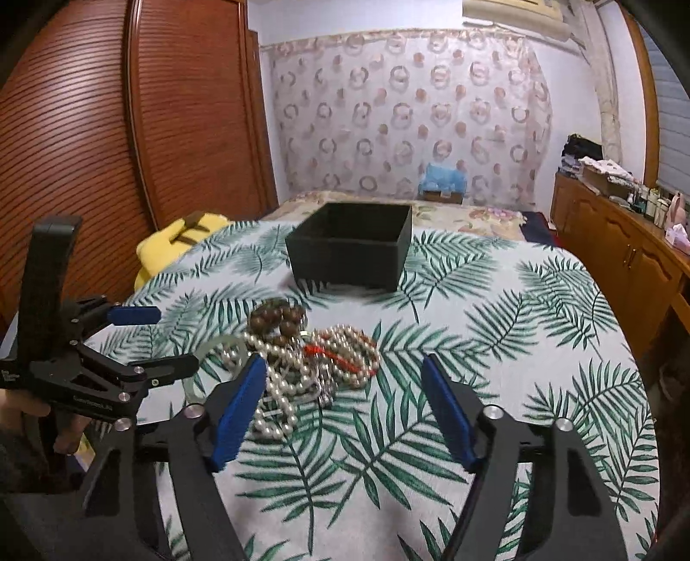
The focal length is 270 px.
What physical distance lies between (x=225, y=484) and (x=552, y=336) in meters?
0.30

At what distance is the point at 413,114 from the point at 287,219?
1.37 meters

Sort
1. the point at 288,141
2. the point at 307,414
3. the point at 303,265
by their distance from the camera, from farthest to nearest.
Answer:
the point at 288,141, the point at 303,265, the point at 307,414

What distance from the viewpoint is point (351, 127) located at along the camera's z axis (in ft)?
6.16

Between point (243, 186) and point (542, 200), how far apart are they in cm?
220.6

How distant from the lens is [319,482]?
0.13 metres

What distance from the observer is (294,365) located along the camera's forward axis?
0.20 metres

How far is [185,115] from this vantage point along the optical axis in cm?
76.5

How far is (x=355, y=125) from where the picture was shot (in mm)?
1854

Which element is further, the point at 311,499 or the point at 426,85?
the point at 426,85

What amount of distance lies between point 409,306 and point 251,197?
4.274ft

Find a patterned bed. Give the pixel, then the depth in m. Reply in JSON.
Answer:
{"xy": [431, 207], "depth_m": 1.304}

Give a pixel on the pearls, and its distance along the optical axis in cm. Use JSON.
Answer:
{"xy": [280, 389], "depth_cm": 18.4}

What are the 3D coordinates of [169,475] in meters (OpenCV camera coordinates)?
(-0.127, 0.134, 0.126)

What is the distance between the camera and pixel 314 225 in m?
0.35

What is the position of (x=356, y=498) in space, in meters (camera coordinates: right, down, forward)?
(0.008, 0.124, 0.123)

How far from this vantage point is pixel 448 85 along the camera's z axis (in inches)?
56.84

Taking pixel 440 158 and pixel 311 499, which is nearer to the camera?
pixel 311 499

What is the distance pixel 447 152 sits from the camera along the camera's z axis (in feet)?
5.81

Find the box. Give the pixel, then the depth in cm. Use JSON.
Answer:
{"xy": [352, 250], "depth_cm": 27.0}
